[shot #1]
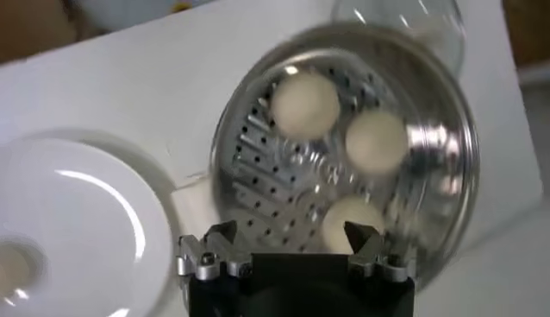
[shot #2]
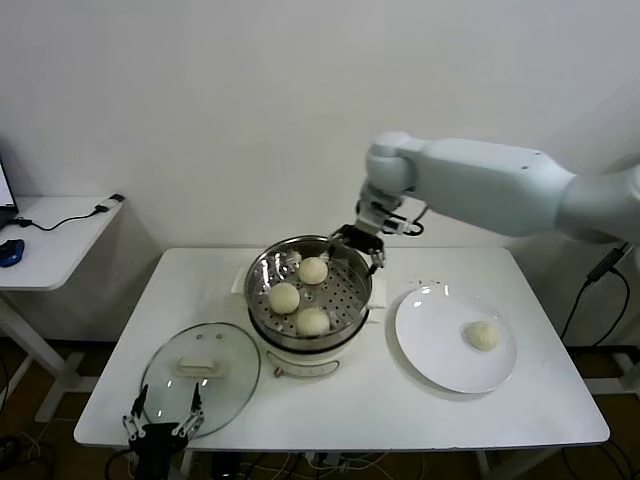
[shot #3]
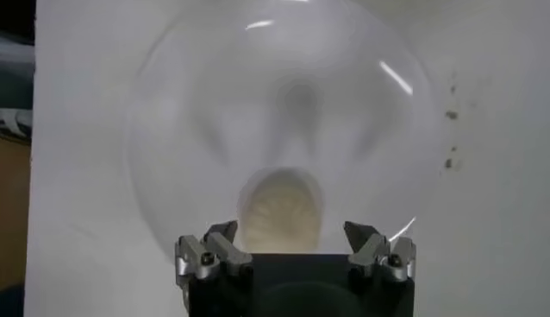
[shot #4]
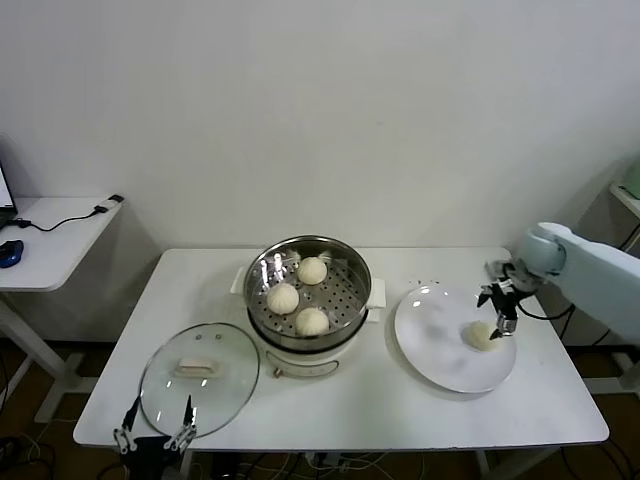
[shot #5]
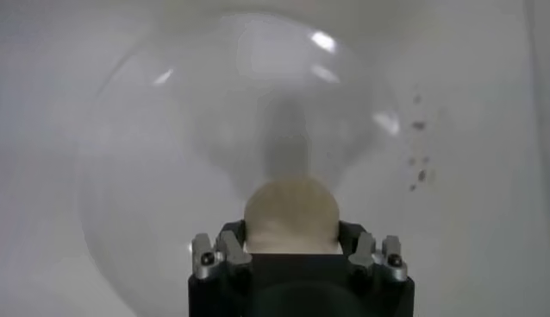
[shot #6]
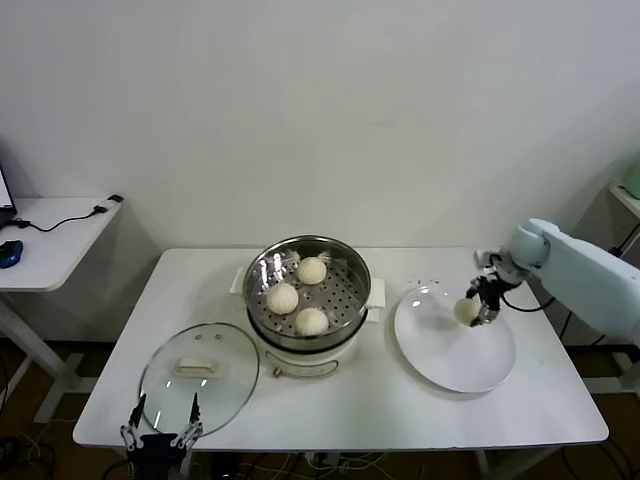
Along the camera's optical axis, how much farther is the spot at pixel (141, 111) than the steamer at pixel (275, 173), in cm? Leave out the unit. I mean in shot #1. 10.0
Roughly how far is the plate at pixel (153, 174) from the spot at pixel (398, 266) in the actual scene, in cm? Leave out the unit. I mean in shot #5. 22.9
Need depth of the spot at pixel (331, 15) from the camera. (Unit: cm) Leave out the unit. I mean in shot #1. 50.4
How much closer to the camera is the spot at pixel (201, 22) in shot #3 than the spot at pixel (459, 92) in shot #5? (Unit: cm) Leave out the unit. 4.4
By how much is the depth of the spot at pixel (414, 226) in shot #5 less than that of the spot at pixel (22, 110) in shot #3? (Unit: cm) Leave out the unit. 47.9
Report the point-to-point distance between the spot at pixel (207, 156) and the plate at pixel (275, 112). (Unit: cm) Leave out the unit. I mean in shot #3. 8.4
